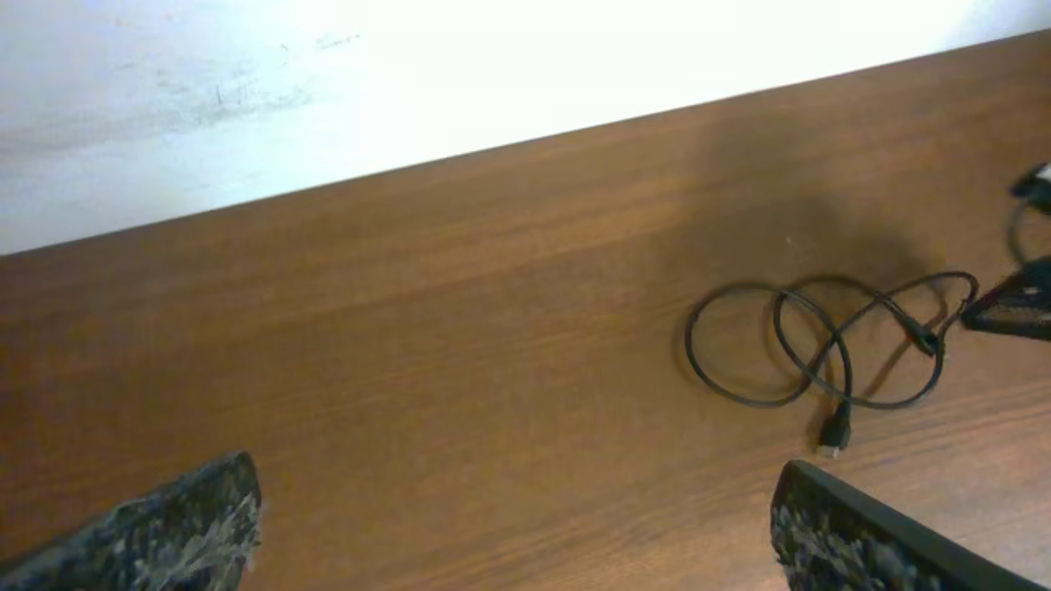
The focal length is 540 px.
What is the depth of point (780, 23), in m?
0.55
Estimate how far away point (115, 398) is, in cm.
48.4
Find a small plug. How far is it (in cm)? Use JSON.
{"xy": [833, 440], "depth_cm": 46.6}
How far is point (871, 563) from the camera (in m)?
0.07
